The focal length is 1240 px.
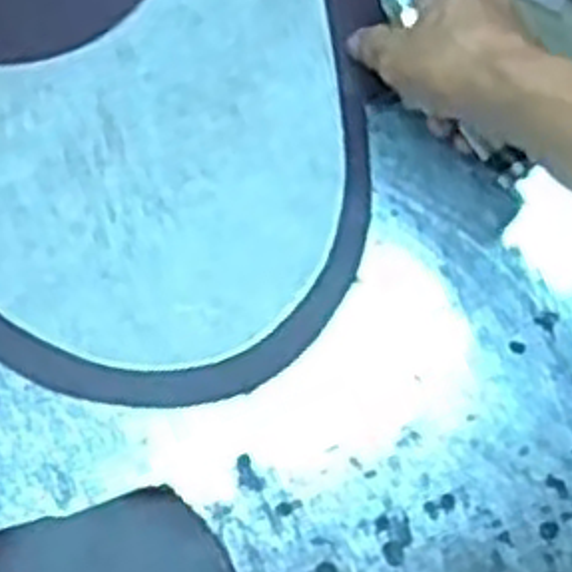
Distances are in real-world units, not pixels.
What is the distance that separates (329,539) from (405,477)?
4.8 centimetres

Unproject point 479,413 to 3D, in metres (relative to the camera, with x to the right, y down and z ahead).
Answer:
(0.095, 0.063, 0.629)

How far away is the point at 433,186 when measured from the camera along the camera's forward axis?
0.679 meters

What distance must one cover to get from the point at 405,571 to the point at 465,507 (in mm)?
43

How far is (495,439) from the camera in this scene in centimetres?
62.4

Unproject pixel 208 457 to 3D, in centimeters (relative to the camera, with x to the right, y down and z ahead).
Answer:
(-3.9, 8.5, 61.5)

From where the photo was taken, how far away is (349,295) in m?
0.656

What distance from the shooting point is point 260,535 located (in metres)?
0.600

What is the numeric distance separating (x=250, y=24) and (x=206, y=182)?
0.328 ft

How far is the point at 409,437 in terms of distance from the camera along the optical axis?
2.037ft

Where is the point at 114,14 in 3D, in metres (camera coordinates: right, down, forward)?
(-0.099, -0.157, 0.715)

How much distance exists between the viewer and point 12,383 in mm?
625

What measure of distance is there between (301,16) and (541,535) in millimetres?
308

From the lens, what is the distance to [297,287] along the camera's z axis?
646mm

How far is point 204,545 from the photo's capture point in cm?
59.6

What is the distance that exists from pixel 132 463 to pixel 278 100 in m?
0.215

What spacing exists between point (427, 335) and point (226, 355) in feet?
0.339

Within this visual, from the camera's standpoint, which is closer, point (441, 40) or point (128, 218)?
point (441, 40)

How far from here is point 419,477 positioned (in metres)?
0.613

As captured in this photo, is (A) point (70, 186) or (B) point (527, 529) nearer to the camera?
(B) point (527, 529)
